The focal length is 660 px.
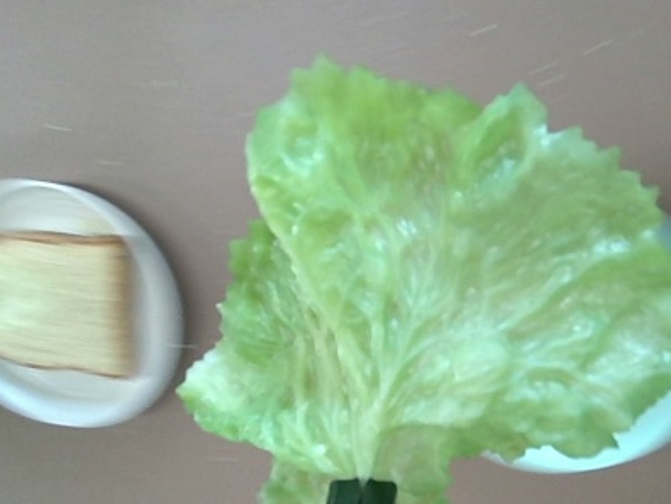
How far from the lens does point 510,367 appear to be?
0.158 meters

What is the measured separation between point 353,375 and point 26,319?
45.2cm

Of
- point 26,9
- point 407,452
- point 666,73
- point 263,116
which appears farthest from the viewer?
point 26,9

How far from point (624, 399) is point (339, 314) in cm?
7.4

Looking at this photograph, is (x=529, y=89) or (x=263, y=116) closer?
(x=263, y=116)

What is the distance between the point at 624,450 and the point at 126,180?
41.7 cm

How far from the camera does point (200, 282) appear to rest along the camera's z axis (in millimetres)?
520

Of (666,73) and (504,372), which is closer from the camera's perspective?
(504,372)

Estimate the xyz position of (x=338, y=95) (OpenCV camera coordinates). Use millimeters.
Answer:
(1, -41, 176)

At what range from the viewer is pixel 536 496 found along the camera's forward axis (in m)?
0.487

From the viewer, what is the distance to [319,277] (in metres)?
0.168

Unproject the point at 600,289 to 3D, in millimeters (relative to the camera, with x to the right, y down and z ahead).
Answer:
(67, 9, 158)

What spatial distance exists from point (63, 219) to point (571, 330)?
0.452 metres

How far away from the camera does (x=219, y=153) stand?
19.39 inches

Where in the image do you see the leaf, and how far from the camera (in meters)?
(439,280), 0.163 meters

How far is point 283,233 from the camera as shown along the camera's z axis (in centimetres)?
17.1

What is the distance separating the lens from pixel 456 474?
502 mm

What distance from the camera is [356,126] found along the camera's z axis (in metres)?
0.173
